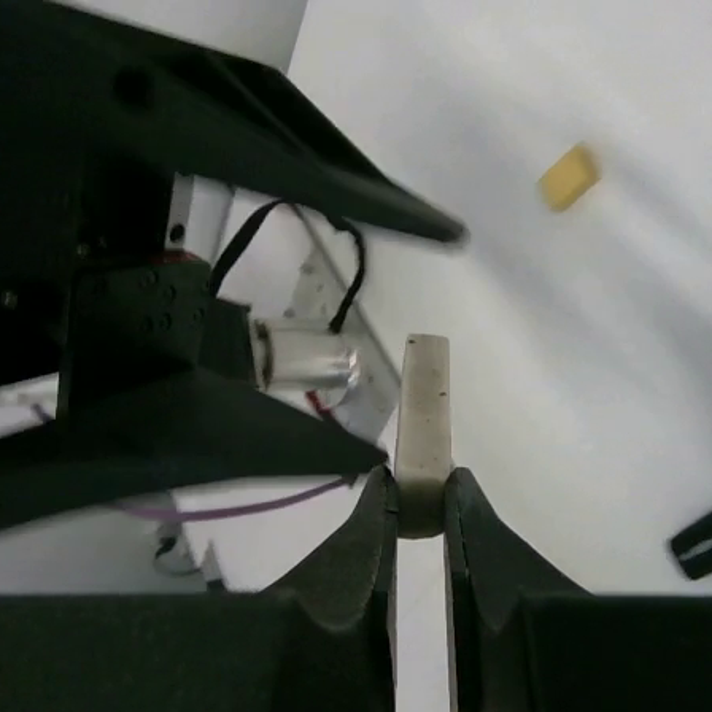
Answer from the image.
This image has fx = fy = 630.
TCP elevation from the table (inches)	8
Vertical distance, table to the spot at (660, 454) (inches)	0
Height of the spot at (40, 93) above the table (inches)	11
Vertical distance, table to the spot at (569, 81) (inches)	0
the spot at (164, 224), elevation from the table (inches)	10
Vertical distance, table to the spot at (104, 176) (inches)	10
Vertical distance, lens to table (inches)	12
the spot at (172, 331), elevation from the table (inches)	9
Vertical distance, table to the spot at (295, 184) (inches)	9
